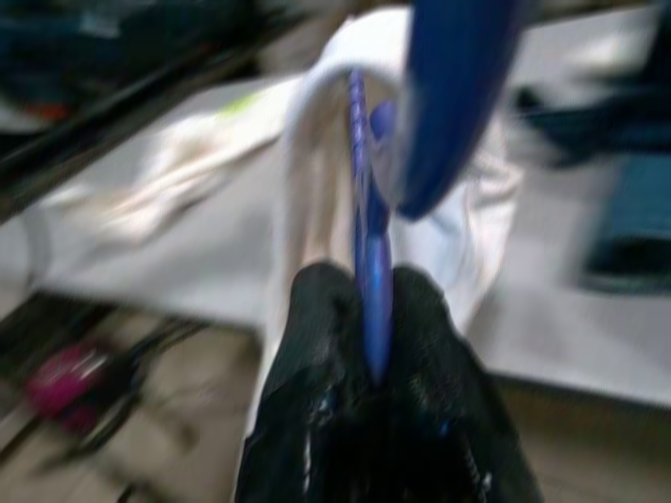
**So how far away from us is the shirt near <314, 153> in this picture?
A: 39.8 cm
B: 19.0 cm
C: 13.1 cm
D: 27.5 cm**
C

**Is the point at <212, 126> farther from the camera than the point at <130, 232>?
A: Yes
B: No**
A

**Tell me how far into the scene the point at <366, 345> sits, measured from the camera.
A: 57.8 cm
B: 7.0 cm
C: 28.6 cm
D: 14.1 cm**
B

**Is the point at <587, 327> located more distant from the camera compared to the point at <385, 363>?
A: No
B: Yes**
B

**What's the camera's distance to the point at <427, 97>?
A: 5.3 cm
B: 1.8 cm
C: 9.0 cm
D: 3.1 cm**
A

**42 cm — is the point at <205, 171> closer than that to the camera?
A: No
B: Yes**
A

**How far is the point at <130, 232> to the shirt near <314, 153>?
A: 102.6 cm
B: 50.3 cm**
B

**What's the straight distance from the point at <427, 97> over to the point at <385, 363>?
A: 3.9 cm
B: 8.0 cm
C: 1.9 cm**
A

